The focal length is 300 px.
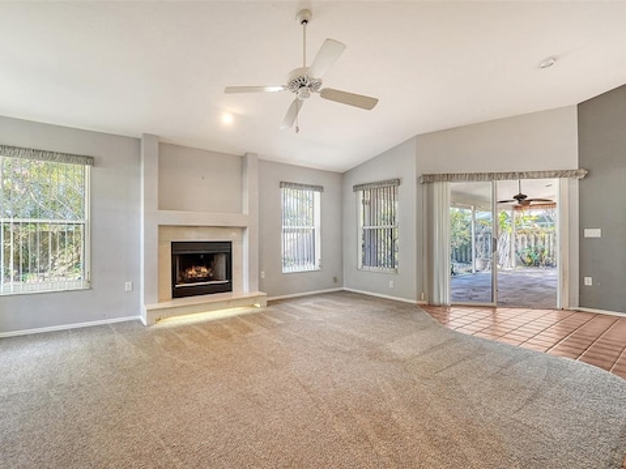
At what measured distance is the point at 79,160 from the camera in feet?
12.0

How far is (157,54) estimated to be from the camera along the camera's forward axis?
2.71 metres

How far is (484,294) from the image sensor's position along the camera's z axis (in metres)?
6.07

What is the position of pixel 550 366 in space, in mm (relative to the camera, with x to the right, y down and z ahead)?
(2098, 1187, 2997)

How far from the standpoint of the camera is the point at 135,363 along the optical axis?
106 inches

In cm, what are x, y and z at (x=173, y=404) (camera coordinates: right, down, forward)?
(-102, 122, 207)

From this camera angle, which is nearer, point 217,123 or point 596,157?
point 217,123

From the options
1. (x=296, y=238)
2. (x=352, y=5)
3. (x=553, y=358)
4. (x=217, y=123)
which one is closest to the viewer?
(x=352, y=5)

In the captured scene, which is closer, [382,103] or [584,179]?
[382,103]

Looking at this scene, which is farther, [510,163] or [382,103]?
[510,163]

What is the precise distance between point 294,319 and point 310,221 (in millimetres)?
2542

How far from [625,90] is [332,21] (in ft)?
15.5

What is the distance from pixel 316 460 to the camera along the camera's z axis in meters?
1.62

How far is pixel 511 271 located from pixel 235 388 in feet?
36.0

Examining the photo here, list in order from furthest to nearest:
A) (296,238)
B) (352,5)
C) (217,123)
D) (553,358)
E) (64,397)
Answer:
1. (296,238)
2. (217,123)
3. (553,358)
4. (352,5)
5. (64,397)

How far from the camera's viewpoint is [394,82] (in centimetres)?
375

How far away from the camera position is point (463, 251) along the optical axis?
6286 millimetres

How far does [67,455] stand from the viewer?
4.99ft

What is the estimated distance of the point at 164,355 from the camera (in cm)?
289

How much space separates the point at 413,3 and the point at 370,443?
10.6 feet

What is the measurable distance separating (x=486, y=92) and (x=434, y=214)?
196 centimetres

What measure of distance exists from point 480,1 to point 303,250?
452 centimetres

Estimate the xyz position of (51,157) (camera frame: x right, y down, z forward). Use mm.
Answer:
(-3330, -979, 3465)
